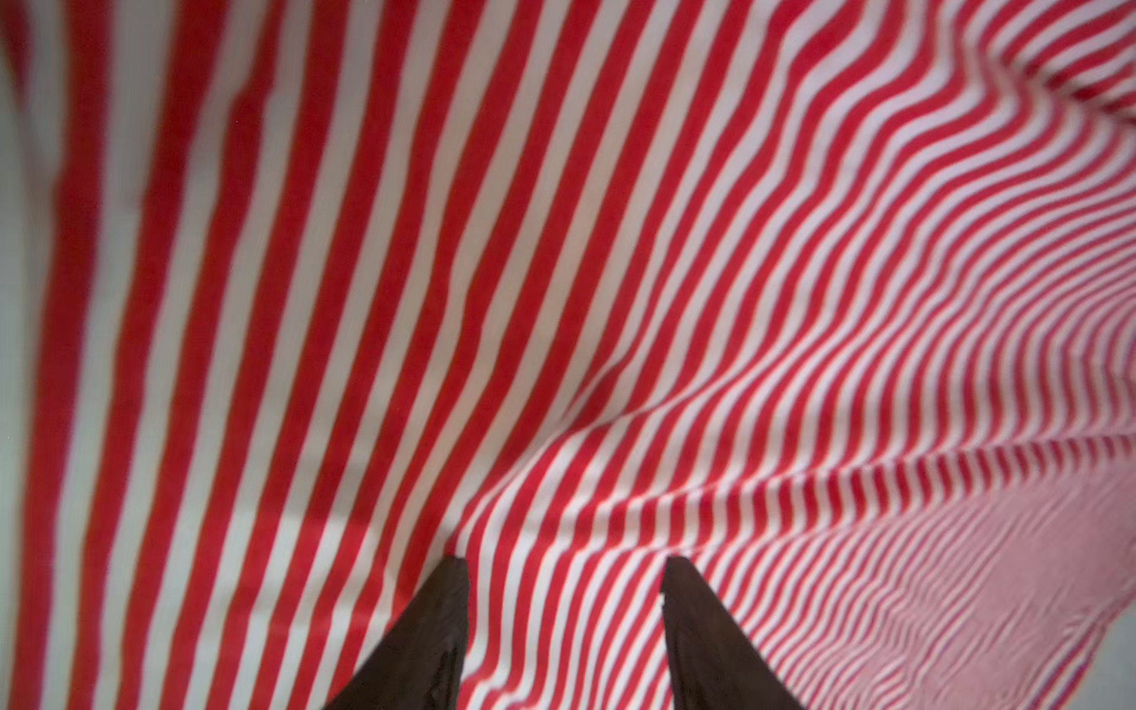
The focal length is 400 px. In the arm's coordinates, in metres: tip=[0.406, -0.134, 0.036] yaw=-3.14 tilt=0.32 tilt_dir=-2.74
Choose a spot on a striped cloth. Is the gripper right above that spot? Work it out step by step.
Striped cloth: pixel (562, 291)
Where the gripper would land: (537, 508)
Gap right in the image ≈ 0.007 m
Gap up in the image ≈ 0.060 m
Image right, in the arm's axes = (cos(yaw), sin(yaw)) = (cos(-3.14), sin(-3.14)) = (-1.000, -0.002)
Image up, in the arm's axes = (-sin(yaw), cos(yaw)) = (0.002, -1.000)
Move = gap right × image right + gap up × image up = 0.007 × (-1.000, -0.002) + 0.060 × (0.002, -1.000) = (-0.007, -0.060) m
Target = tip + move = (0.406, -0.134) + (-0.007, -0.060) = (0.399, -0.194) m
Length of the move = √((-0.007)² + (-0.060)²) = 0.060 m
Lined up (within 0.02 m)? 0.060 ≥ 0.02, so no
